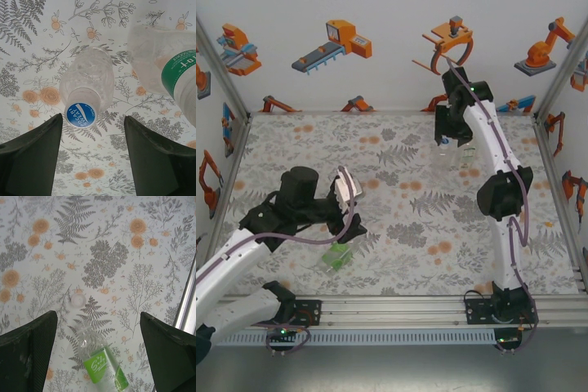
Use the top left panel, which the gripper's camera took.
Which side of the fingers is the blue cap at x=81, y=114 on, and how far over? Reply in plain English. Lining my fingers up with the blue cap at x=81, y=114 takes a sideways move of 1.0 cm left.
The blue cap at x=81, y=114 is how far from the camera? Reply in plain English. The blue cap at x=81, y=114 sits 13.6 cm from the camera.
